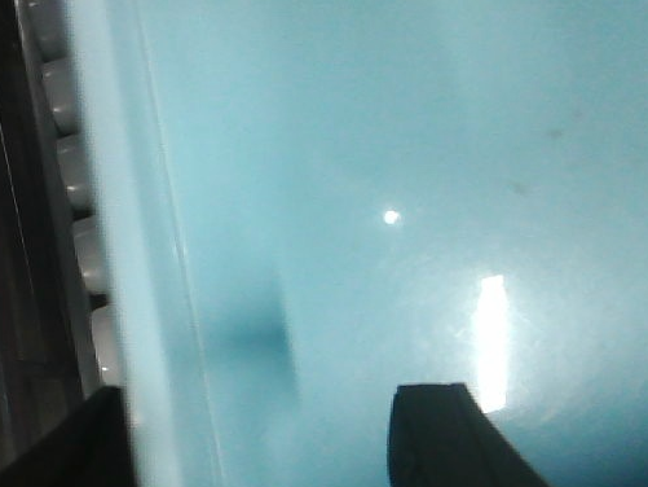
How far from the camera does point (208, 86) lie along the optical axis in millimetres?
201

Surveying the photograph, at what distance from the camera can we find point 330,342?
0.201m

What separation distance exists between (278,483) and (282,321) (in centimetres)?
5.0

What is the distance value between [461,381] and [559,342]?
0.102 feet

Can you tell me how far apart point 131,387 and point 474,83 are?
5.40 inches

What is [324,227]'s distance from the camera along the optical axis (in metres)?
0.201

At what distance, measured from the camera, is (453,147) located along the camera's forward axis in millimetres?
200

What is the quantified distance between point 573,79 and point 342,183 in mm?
77

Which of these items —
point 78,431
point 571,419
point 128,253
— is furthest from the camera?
point 571,419

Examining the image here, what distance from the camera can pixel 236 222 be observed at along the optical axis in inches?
7.95

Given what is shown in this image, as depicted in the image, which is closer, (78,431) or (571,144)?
(78,431)

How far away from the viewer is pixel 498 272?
19.9cm

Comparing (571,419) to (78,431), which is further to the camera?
(571,419)

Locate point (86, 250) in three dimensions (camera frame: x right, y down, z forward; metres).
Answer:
(-0.082, 0.002, 0.217)

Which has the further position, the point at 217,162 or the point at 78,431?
the point at 217,162

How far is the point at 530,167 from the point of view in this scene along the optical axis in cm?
20.0

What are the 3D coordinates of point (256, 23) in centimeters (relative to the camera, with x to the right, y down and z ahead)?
(-2.1, -6.8, 19.8)

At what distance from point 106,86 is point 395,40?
98mm

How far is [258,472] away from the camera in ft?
0.654

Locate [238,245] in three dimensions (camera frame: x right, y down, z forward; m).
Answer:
(-0.027, 0.001, 0.202)

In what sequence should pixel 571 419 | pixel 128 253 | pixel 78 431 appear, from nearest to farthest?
pixel 78 431
pixel 128 253
pixel 571 419

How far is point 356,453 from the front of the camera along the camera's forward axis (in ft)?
0.650

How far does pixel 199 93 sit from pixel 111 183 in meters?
0.078
